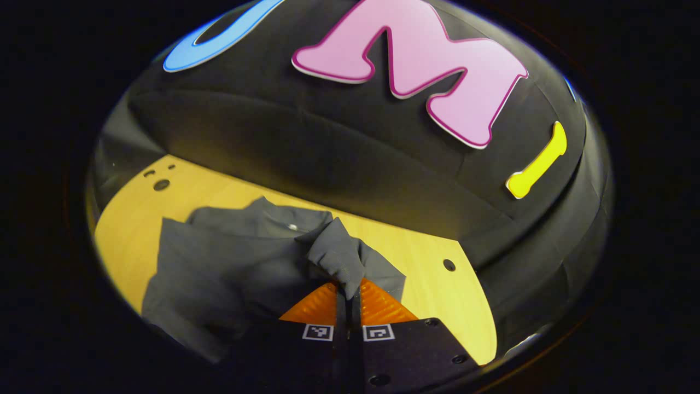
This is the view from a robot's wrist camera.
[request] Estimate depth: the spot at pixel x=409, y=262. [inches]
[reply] 16.0 in.
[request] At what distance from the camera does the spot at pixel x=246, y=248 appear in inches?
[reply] 10.2 in.
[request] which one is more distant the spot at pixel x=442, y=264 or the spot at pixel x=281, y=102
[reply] The spot at pixel x=442, y=264.
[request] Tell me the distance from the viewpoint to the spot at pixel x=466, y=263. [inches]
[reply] 19.6 in.
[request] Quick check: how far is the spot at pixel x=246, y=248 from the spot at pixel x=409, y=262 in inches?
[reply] 14.7 in.
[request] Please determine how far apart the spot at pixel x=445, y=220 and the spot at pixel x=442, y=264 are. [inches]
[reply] 6.0 in.
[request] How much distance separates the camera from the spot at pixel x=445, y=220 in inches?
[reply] 17.8 in.
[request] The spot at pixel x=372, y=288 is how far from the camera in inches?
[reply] 4.8 in.
